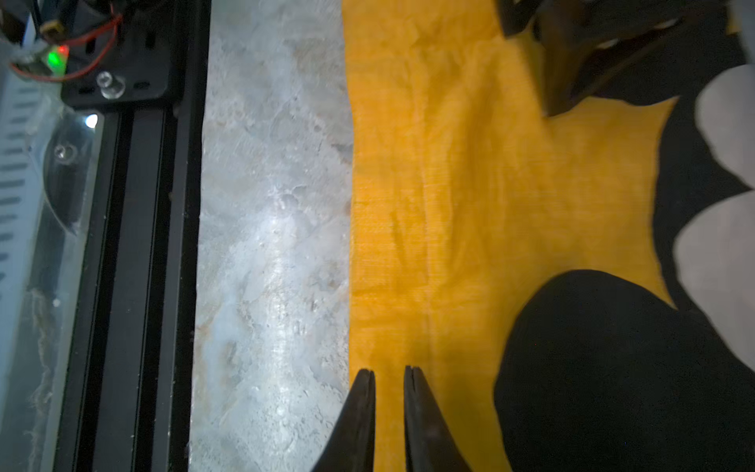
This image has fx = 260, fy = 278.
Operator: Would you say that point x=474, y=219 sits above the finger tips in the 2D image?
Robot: Yes
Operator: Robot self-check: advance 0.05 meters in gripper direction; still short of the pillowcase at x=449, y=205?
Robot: Yes
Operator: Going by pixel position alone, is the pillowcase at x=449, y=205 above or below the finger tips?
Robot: Above
